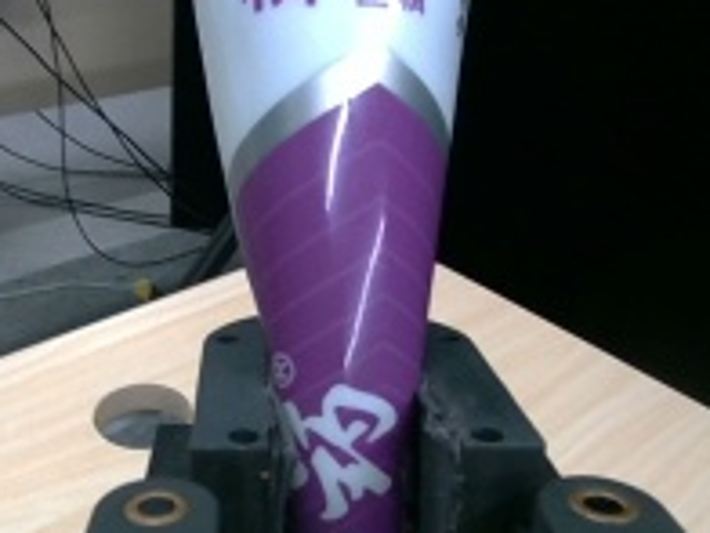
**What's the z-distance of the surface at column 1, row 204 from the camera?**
It's 6.1 feet away.

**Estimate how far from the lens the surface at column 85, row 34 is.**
Roughly 5.2 feet from the viewpoint.

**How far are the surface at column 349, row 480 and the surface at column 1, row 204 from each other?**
Around 6.5 feet.

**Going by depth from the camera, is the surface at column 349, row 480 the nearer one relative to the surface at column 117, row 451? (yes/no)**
yes

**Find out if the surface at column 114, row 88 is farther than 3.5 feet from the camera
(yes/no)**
yes

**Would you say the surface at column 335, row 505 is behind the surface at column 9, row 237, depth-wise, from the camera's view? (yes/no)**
no

